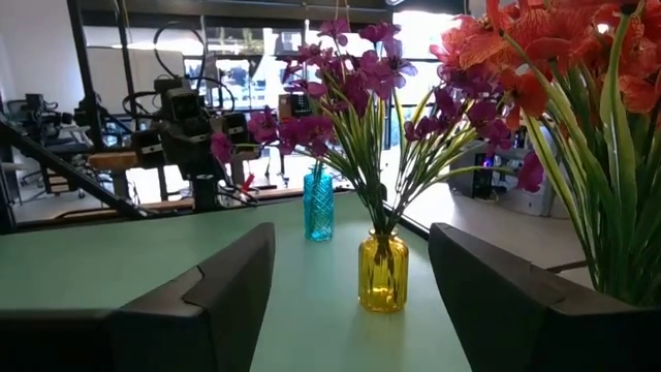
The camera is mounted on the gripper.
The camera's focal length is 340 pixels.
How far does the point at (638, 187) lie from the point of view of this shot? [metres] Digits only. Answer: 0.172
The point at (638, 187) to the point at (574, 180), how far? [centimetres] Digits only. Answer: 2.9
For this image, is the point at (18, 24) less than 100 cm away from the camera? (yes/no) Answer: No.
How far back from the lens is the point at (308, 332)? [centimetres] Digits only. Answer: 36.7
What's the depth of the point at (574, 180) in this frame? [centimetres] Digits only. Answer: 19.6
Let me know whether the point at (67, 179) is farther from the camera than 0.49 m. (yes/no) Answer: Yes.
